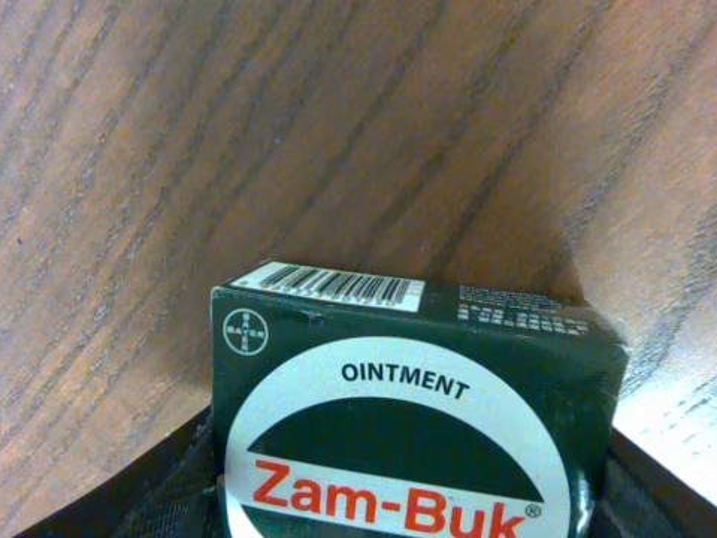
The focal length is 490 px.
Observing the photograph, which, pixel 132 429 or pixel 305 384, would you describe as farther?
pixel 132 429

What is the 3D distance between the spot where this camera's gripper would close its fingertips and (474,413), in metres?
0.028

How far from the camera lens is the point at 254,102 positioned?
0.309ft

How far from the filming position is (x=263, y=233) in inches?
3.92

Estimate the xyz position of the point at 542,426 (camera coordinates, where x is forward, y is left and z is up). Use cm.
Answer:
(7.0, -2.7, -2.3)

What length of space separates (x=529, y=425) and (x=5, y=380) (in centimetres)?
12.2

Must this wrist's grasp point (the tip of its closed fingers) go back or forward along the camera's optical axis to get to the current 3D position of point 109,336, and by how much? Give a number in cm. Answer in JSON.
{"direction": "forward", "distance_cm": 1.9}

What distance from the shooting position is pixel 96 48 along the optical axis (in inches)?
3.91

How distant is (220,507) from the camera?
0.279 feet

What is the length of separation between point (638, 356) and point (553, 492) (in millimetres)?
33

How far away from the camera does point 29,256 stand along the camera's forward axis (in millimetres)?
113

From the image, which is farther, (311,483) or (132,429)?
(132,429)

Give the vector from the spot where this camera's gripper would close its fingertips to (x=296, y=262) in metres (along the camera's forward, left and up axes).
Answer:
(0.005, 0.020, 0.036)

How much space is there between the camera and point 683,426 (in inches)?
3.47

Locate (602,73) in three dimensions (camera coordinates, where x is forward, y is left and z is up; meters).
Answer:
(0.079, -0.042, 0.033)

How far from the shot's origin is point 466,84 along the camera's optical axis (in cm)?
8.5

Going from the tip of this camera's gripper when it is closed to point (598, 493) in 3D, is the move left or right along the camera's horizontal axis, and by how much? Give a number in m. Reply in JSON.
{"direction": "right", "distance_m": 0.030}

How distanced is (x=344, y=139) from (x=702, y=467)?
94mm

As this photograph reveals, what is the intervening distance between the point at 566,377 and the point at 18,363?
0.122 metres

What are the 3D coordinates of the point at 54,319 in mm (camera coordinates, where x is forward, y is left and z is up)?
(116, 69, -11)

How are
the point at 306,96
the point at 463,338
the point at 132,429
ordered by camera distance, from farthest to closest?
1. the point at 132,429
2. the point at 306,96
3. the point at 463,338

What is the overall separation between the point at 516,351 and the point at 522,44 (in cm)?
5.3

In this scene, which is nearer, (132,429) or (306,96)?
(306,96)

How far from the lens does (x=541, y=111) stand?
8.3cm

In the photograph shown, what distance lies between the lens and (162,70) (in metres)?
0.097

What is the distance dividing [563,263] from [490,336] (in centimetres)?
2.9

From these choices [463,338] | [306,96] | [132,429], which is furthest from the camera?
[132,429]
